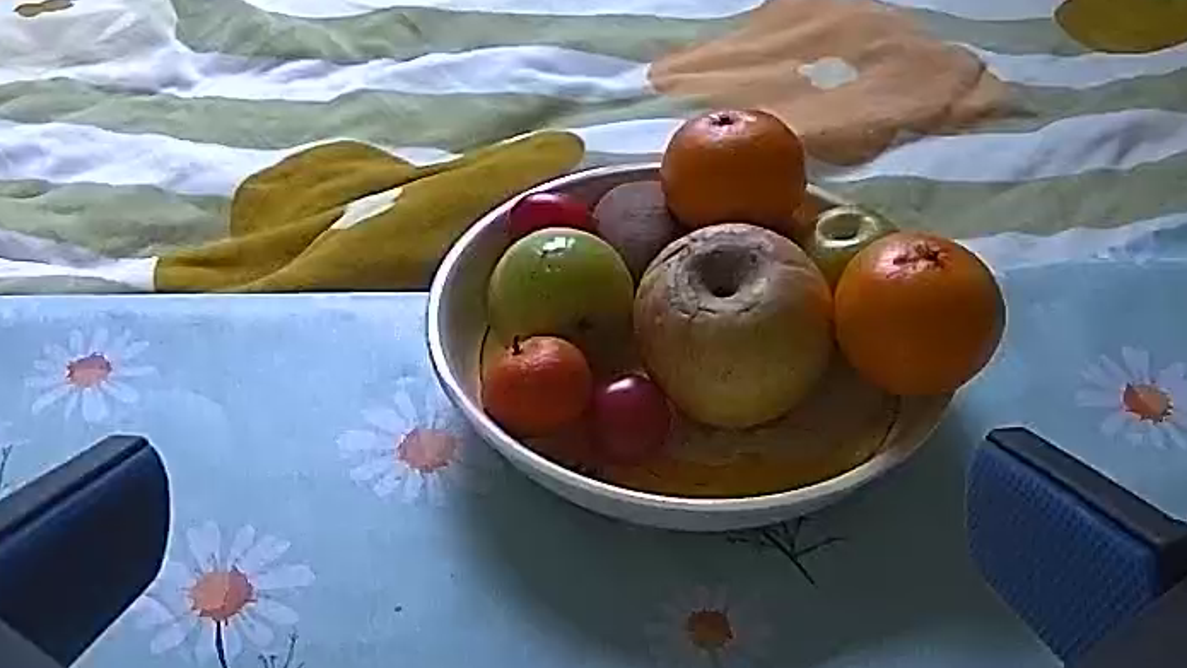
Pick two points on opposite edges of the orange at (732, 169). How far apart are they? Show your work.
True span ≈ 5.8 cm
Opposite edges: (660, 169), (806, 169)
Span in the image = 806 − 660 = 146 px
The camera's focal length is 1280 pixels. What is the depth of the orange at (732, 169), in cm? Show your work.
Distance from the camera = focal length × true span / span in the image = 1280 × 5.8 / 146 = 50.8 cm
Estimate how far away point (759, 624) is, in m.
0.392
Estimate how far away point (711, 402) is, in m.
0.433
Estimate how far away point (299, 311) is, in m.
0.521
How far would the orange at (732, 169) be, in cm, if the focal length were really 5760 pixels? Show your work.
Distance from the camera = focal length × true span / span in the image = 5760 × 5.8 / 146 = 228.8 cm
